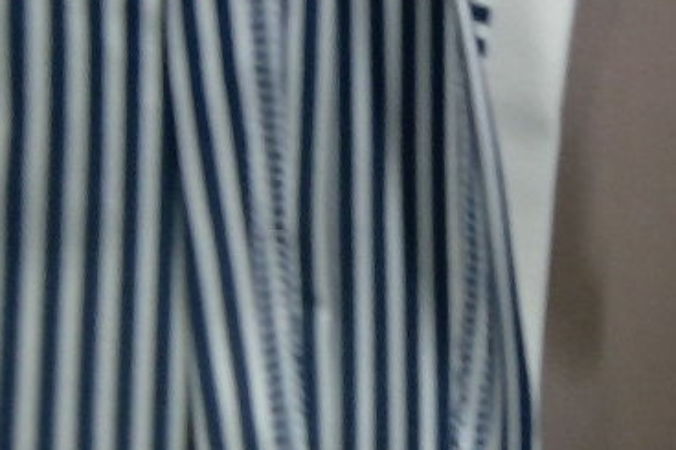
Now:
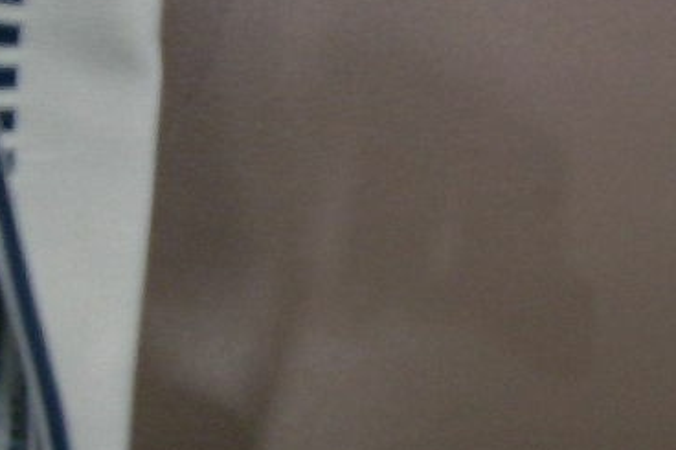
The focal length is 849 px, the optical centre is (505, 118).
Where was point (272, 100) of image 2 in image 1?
[624, 159]
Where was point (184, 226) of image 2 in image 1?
[564, 254]
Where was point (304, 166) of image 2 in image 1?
[643, 210]
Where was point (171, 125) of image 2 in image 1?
[558, 178]
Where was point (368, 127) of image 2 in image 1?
out of view
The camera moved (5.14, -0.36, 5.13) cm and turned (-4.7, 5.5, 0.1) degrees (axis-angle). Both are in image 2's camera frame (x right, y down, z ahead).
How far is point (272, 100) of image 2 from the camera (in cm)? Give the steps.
In image 1: (624, 159)
Lens distortion: small
With the camera's turn undone = (624, 159) rotated by (4.7, -5.5, -0.1) degrees = (542, 89)
Parallax in x = 542 − 272 = 270 px
Pixels from centre = 542 − 505 = 37 px
Depth = (focal length × move right − pixels from centre × move ahead) ÷ parallax = (849 × 5.14 − 37 × 5.13) ÷ 270 = (4363.86 − 189.81) ÷ 270 = 4174.05 ÷ 270 = 15.5 cm
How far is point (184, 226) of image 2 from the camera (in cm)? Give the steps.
In image 1: (564, 254)
Lens distortion: small
With the camera's turn undone = (564, 254) rotated by (4.7, -5.5, -0.1) degrees = (482, 183)
Parallax in x = 482 − 184 = 298 px
Pixels from centre = 482 − 505 = -23 px
Depth = (focal length × move right − pixels from centre × move ahead) ÷ parallax = (849 × 5.14 − (-23) × 5.13) ÷ 298 = (4363.86 − (-117.99)) ÷ 298 = 4481.85 ÷ 298 = 15.0 cm
